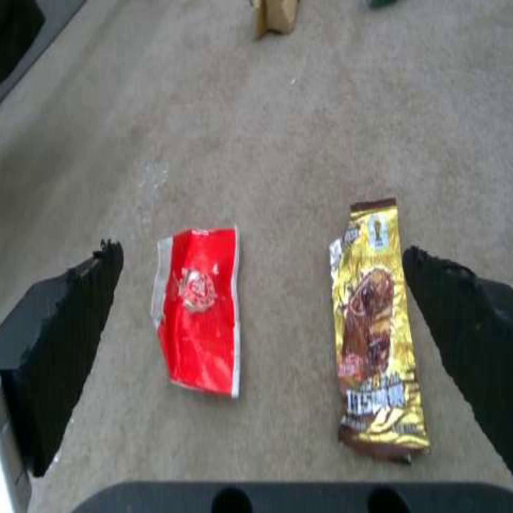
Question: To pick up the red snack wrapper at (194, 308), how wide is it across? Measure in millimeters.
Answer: Around 95 mm

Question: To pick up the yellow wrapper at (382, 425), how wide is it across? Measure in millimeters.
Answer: Around 69 mm

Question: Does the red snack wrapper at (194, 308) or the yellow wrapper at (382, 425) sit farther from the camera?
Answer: The red snack wrapper

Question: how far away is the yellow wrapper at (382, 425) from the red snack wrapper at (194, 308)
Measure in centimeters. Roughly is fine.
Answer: Around 19 cm

